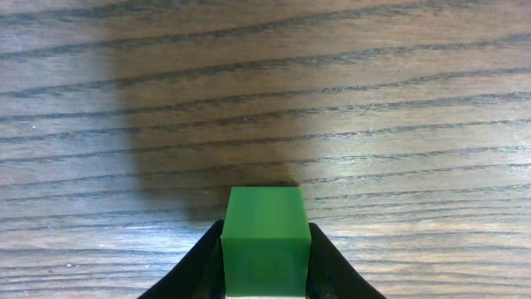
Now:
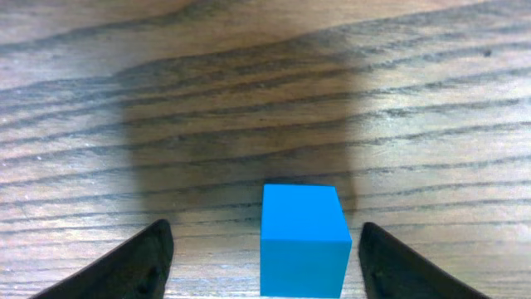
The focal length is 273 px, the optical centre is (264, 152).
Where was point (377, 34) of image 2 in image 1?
out of view
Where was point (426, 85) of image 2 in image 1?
out of view
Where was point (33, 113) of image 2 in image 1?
out of view
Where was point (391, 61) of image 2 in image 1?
out of view
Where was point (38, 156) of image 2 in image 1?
out of view
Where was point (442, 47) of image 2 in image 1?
out of view
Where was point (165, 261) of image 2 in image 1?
on the gripper
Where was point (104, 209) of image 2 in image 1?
out of view
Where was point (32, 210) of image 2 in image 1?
out of view
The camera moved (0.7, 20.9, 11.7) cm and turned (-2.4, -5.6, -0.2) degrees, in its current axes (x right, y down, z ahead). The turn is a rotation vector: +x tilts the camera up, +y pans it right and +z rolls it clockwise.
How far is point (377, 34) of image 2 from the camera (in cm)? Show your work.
Match in image 1: out of view, so can't triangulate
Depth by eye: about 7.3 cm
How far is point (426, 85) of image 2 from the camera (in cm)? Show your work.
Match in image 1: out of view, so can't triangulate
Depth by eye: about 7.9 cm
